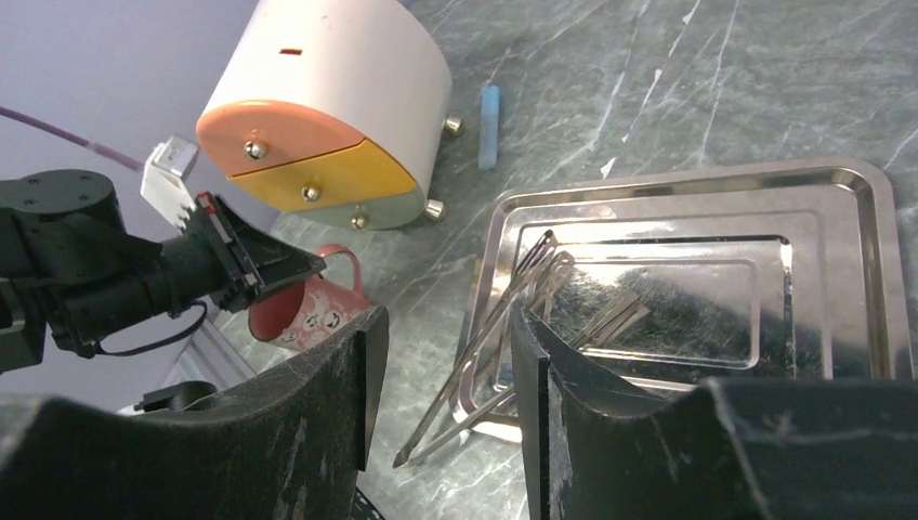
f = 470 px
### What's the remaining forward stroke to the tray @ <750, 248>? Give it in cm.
~17.3 cm

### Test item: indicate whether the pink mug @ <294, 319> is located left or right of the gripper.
left

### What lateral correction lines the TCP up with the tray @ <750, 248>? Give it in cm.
right: 23.9 cm

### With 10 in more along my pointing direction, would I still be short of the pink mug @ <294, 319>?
no

